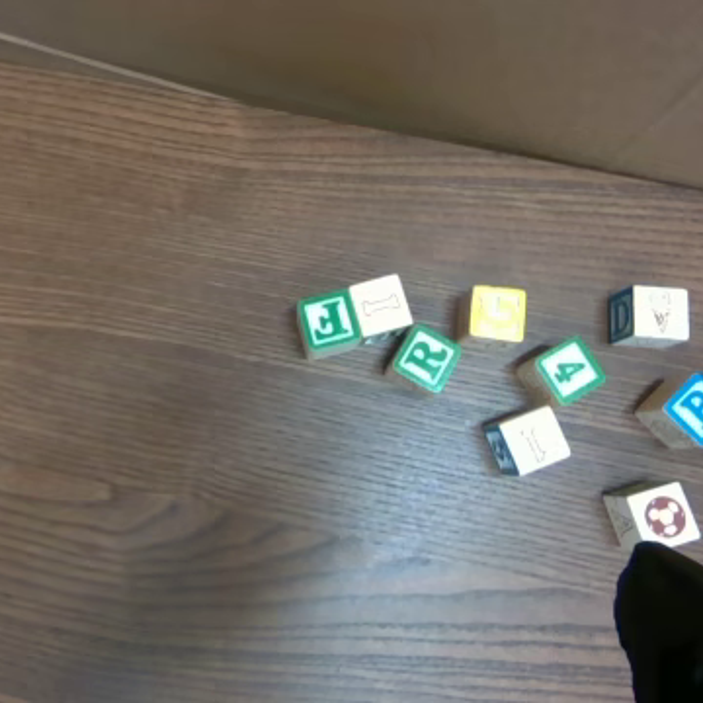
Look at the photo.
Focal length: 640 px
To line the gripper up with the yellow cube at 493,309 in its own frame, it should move 12.0 centimetres right and 6.3 centimetres down.
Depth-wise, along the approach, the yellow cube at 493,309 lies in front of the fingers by 26.0 centimetres.
